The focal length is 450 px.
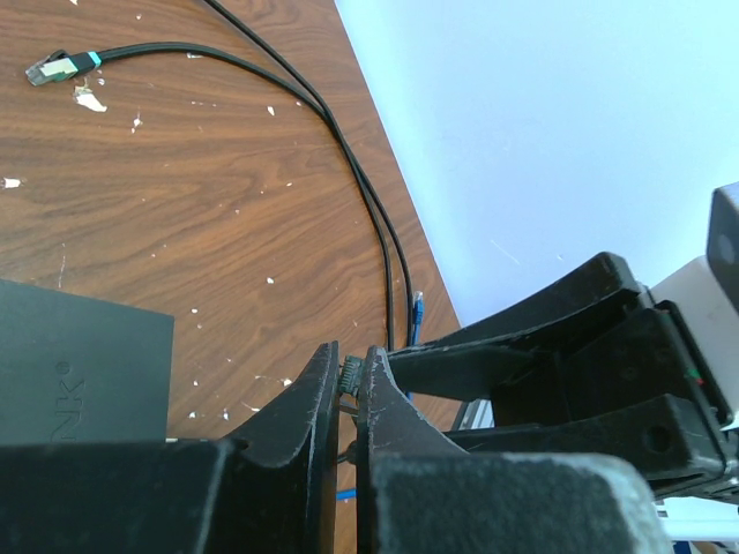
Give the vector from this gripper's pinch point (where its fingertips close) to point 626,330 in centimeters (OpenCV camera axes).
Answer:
(10.2, -0.5, 2.0)

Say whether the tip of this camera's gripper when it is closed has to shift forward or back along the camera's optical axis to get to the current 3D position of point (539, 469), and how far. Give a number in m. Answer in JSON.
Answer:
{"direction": "back", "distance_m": 0.116}

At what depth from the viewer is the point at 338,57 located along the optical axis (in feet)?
1.991

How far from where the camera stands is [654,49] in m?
0.575

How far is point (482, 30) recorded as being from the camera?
2.120ft

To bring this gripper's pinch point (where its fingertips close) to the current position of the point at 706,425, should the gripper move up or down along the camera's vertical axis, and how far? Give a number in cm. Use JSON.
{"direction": "down", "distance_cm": 1.9}

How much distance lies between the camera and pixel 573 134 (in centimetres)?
64.0

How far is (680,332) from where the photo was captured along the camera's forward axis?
0.160 metres

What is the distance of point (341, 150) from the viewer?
53.9 cm

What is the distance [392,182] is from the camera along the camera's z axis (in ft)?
2.128

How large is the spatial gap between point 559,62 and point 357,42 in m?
0.308

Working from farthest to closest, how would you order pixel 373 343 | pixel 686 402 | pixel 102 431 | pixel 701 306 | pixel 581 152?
pixel 581 152, pixel 373 343, pixel 102 431, pixel 701 306, pixel 686 402

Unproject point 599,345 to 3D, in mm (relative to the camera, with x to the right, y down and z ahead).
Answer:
(88, 26, 177)

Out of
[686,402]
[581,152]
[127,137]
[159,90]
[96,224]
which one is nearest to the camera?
[686,402]

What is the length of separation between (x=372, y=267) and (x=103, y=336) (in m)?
0.336

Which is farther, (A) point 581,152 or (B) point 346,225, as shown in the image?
(A) point 581,152

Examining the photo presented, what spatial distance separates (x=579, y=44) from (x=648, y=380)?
602 millimetres

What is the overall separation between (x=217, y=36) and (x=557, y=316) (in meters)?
0.385

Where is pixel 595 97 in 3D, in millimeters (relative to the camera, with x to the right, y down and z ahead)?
(302, -253, 617)

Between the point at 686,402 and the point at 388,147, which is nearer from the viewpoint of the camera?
the point at 686,402

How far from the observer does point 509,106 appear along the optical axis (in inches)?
26.04

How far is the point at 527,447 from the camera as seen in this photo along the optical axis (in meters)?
0.155

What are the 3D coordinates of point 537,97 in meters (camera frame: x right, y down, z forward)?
(0.231, -0.264, 0.644)

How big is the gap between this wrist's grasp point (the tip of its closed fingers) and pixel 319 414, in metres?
0.057

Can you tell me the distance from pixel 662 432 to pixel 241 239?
306mm

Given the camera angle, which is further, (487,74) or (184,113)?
(487,74)

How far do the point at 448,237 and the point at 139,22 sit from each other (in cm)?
53.6
